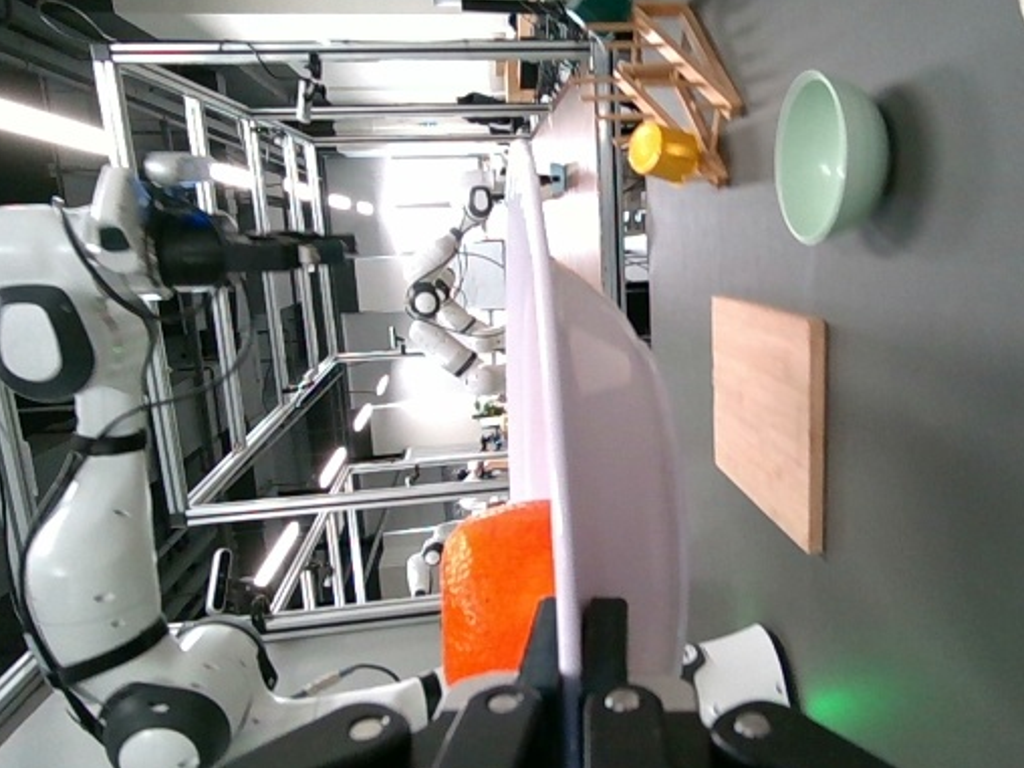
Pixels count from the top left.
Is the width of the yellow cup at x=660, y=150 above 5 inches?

no

